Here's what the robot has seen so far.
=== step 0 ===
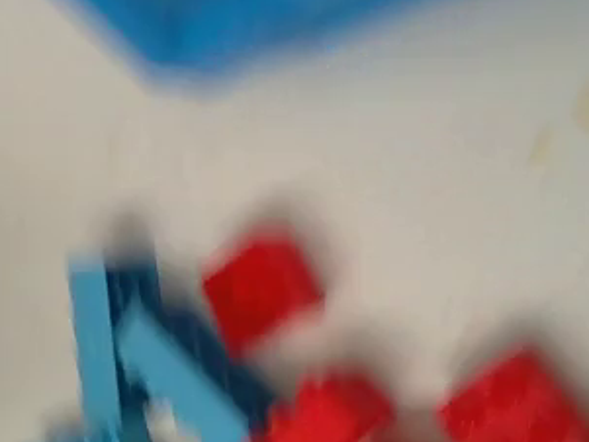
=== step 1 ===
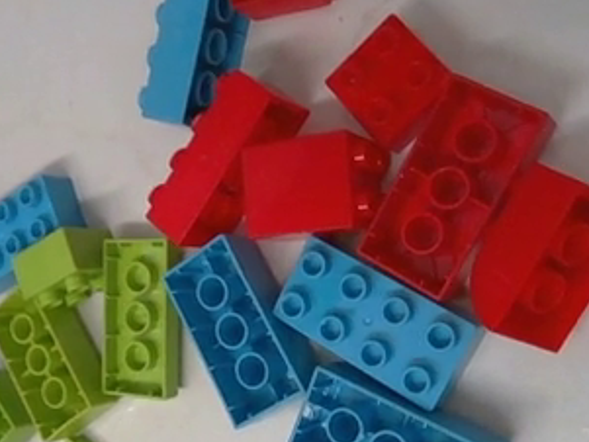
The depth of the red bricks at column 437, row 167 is 242 mm.
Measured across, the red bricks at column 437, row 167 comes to 31 mm.
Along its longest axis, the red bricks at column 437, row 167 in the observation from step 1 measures 63 mm.
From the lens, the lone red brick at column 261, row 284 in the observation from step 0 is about 264 mm away.
